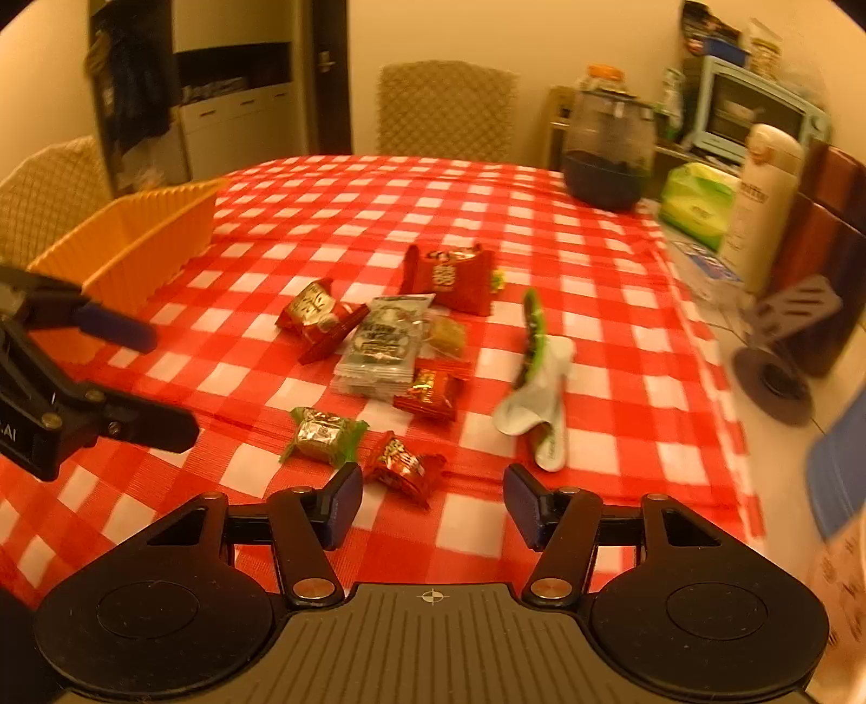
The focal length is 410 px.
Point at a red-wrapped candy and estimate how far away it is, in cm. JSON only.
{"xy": [401, 470], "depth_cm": 17.2}
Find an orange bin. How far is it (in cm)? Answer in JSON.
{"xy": [130, 248], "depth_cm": 24.9}
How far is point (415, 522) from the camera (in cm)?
17.1
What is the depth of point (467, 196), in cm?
48.1
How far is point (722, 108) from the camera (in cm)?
72.5
